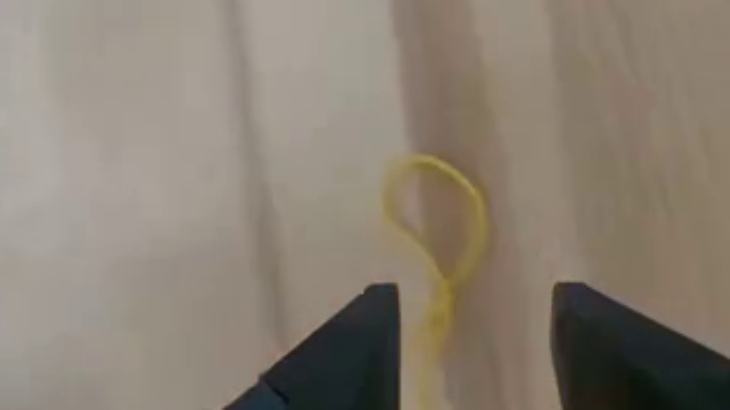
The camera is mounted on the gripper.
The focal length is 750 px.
### camera to the surface at <3, 225> distance pls
No need to be exact. Use a full sentence.
Along the camera's viewing axis, the surface at <3, 225> is 0.20 m out.

### In this picture, how far from the camera is the surface at <105, 272>? No need to be exact. Use a full sentence.
Along the camera's viewing axis, the surface at <105, 272> is 0.21 m out.

### i need the depth for the surface at <520, 367>
No need to be exact. Use a full sentence.
The distance between the lens and the surface at <520, 367> is 0.22 m.

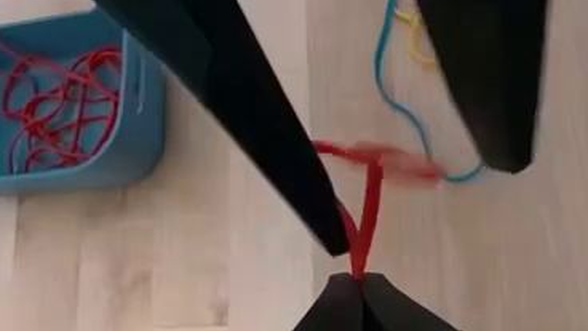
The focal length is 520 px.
### camera to the surface at <433, 101> distance pls
No need to be exact. Use a full sentence.
Along the camera's viewing axis, the surface at <433, 101> is 0.28 m out.

### In this picture, how far from the camera is the surface at <325, 306>? No need to be exact. Use a full sentence.
Along the camera's viewing axis, the surface at <325, 306> is 0.09 m out.

### i need the depth for the surface at <82, 295>
No need to be exact. Use a full sentence.
The distance between the lens and the surface at <82, 295> is 0.30 m.

